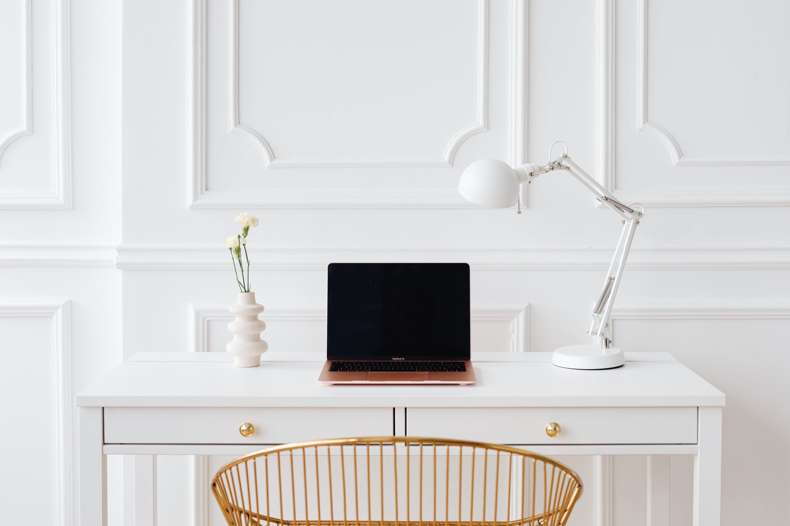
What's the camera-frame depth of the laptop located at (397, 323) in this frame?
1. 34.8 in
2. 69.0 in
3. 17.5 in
2.
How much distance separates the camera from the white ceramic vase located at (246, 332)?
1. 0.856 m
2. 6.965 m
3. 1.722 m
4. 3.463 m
3.
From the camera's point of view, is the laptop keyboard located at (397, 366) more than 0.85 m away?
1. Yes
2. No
1.
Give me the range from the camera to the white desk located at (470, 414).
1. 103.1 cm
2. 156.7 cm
2.
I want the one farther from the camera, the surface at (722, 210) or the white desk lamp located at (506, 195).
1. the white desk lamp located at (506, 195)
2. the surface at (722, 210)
2.
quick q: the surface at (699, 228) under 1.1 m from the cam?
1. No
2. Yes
1.
